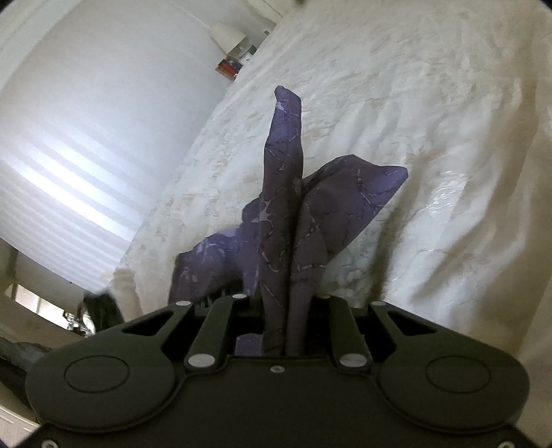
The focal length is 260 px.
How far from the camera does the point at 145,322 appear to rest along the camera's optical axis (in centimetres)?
7.7

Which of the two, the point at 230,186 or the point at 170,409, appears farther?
the point at 230,186

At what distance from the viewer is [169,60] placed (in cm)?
141.0

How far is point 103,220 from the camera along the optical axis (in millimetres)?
1396

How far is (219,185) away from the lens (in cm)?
56.5

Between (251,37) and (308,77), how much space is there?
1435 mm

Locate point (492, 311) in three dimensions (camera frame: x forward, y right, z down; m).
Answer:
(0.123, 0.143, 0.053)

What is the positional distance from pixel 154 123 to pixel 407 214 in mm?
1721

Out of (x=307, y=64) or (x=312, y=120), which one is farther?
(x=307, y=64)

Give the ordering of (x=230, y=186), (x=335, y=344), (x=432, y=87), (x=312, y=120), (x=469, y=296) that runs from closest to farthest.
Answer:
(x=335, y=344) < (x=469, y=296) < (x=432, y=87) < (x=312, y=120) < (x=230, y=186)

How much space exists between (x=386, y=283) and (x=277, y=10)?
1638 mm

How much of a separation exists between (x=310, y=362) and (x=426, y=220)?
182mm

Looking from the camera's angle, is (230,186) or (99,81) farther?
(99,81)

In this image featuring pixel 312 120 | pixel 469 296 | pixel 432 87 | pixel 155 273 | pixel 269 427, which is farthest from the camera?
pixel 155 273

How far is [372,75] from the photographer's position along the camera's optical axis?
35.0 centimetres

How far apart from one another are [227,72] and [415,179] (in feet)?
5.59

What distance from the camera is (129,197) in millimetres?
1461

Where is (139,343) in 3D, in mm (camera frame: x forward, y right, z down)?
(63, -41, 33)

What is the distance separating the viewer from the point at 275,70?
2.327 feet

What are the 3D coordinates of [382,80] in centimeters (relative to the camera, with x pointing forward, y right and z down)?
(32.5, 15.8, -23.5)

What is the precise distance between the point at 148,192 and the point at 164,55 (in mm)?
1005

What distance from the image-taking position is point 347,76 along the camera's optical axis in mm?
404

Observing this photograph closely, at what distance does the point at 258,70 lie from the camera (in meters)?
0.85
